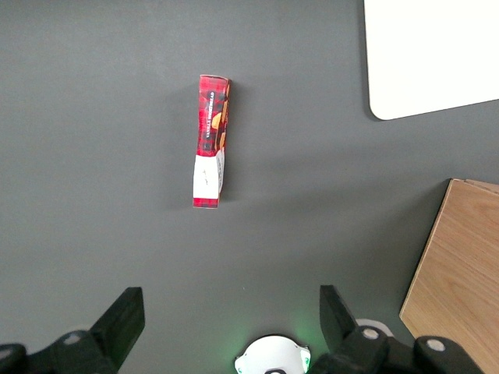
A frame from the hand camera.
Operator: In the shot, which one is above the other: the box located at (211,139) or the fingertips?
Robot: the box located at (211,139)
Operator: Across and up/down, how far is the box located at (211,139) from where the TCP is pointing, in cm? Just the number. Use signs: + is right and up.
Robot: (-4.8, 7.9)
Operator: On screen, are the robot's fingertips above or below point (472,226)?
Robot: below
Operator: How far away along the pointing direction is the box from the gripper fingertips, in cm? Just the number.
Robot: 32.3
